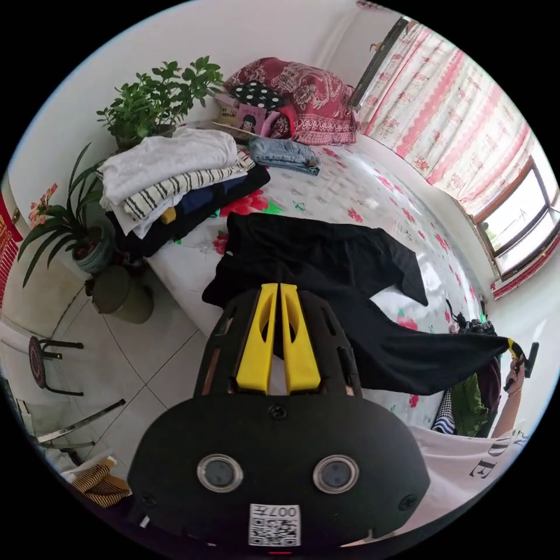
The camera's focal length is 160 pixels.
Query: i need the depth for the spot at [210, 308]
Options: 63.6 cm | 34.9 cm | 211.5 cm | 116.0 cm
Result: 34.9 cm
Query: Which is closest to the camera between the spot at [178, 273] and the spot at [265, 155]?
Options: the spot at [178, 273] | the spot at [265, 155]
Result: the spot at [178, 273]
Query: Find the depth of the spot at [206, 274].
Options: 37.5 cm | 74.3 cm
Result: 37.5 cm
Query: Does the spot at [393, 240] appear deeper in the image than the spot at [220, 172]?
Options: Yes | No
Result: Yes
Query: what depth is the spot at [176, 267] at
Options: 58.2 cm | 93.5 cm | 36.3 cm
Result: 36.3 cm
